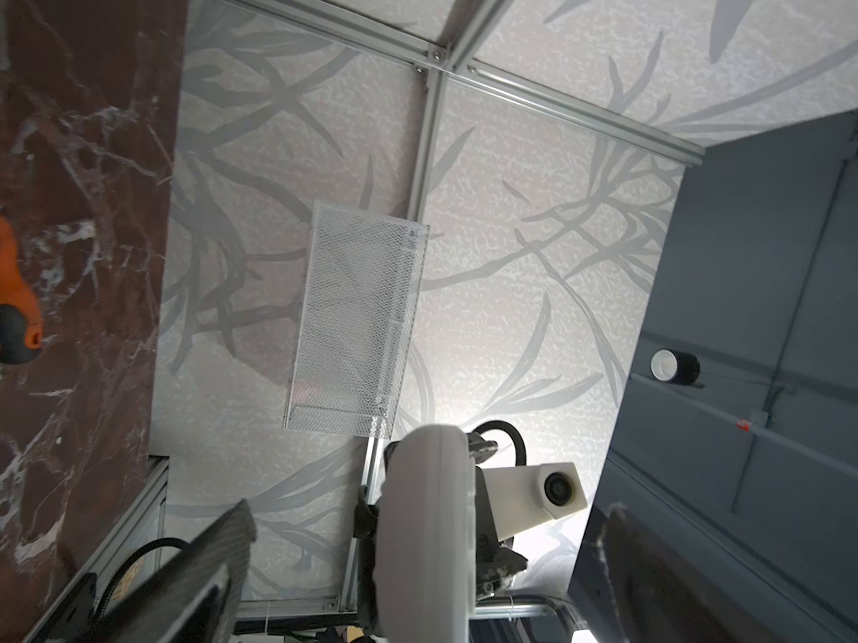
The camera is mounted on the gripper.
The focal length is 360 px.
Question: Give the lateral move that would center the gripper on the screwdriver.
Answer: 29.2 centimetres left

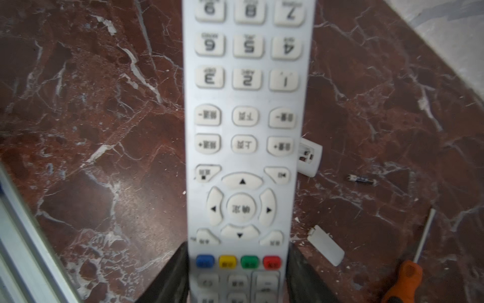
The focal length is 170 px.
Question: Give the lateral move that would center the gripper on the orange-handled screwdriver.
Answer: 23.3 centimetres right

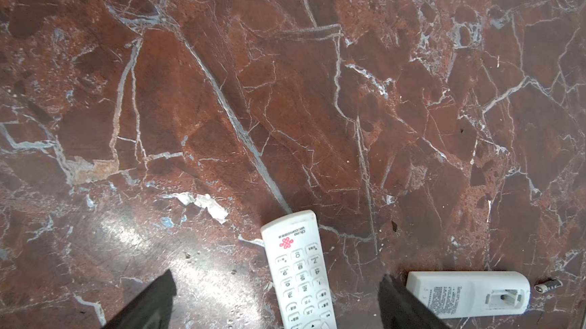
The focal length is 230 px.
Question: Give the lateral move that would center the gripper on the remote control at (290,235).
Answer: 1.6 centimetres right

